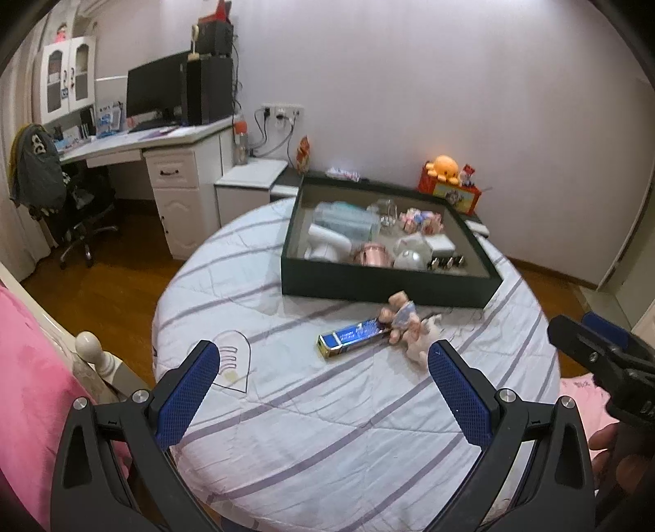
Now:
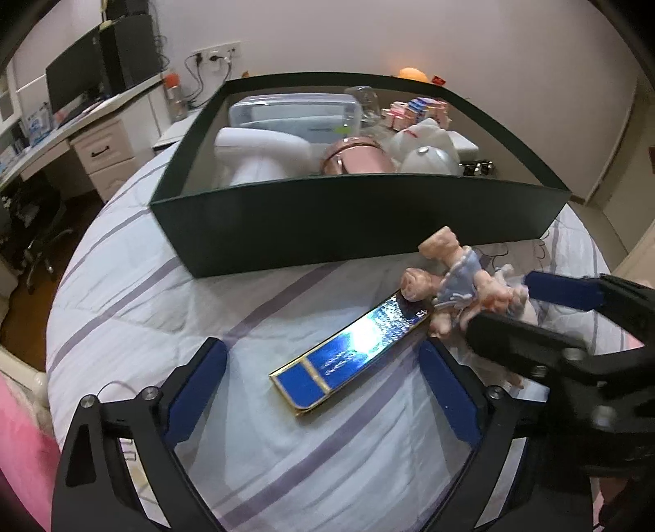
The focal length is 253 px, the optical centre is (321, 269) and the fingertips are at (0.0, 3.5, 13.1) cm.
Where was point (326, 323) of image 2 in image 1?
[343, 324]
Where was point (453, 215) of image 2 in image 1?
[415, 289]
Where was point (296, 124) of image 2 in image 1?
[345, 227]
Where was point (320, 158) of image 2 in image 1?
[355, 250]
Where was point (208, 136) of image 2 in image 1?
[296, 217]
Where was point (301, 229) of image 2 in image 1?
[340, 283]
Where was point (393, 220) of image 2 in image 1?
[381, 287]
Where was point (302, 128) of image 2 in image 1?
[348, 229]
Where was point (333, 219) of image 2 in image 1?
[355, 281]
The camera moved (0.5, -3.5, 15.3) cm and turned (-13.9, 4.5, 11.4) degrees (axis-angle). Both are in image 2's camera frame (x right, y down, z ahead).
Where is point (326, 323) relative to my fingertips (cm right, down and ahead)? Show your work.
In image 1: (343, 324)
Lens distortion: small
With the camera's turn undone = (343, 324) rotated by (13.9, -4.5, -11.4) degrees = (327, 259)
Disparity in y = 259 - 323 = -64 px
Pixels from centre = 259 - 269 = -10 px
Depth = (focal length · move down - pixels from centre · move ahead) / disparity = (253 · (-3.5) - (-10) · 15.3) / (-64) = (-885.5 - (-153)) / (-64) = -732.5 / (-64) = 11.4 cm
Right of the camera = (x - centre x) · depth / focal length = (326 - 321) · 11.4 / 253 = 0.2 cm
Down from the camera = (y - centre y) · depth / focal length = (323 - 269) · 11.4 / 253 = 2.4 cm
Offset = (right, down, depth) - fingertips = (0.2, 2.4, 11.4) - (0.0, 3.5, 13.1) = (0.2, -1.1, -1.7) cm
Between the fingers? maybe
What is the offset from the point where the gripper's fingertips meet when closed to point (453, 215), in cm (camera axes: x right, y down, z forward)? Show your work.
In image 1: (415, 289)
Lens distortion: too large to triangulate
Depth ≈ 12.0 cm
Right of the camera ≈ 7.1 cm
Down from the camera ≈ -2.9 cm
Offset = (right, down, depth) - fingertips = (7.1, -2.9, 12.0) - (0.0, 3.5, 13.1) = (7.1, -6.4, -1.1) cm
Between the fingers? no
